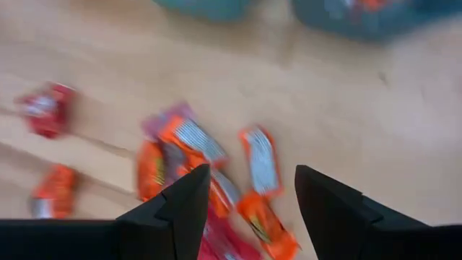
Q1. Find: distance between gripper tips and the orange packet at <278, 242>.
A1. I estimate 154 millimetres.

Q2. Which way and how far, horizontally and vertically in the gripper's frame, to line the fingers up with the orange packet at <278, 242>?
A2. It's 35 millimetres right and 126 millimetres down in the gripper's frame.

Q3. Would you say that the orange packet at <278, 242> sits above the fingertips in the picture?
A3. No.

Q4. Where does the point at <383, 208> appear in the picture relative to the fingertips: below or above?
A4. In the picture, the point at <383, 208> is below the fingertips.

